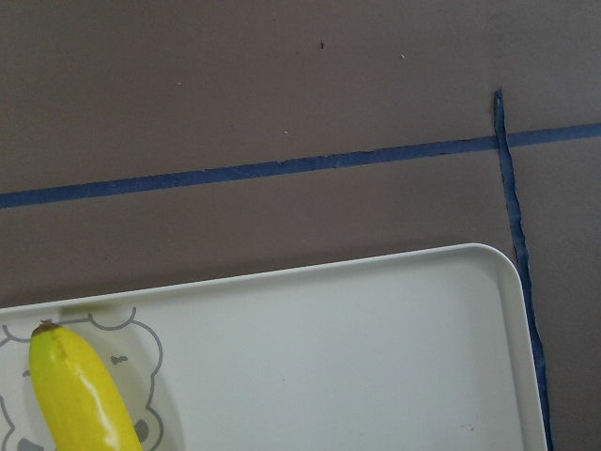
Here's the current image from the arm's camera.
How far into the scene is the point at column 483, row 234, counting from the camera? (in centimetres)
Roughly 32 centimetres.
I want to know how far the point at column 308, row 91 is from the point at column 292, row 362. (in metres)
Roughly 0.19 metres.
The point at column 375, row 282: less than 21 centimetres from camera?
Nope.
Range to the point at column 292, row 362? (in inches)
Roughly 12 inches.
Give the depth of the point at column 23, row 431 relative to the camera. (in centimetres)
Roughly 29 centimetres.
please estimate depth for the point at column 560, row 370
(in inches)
Roughly 13 inches.
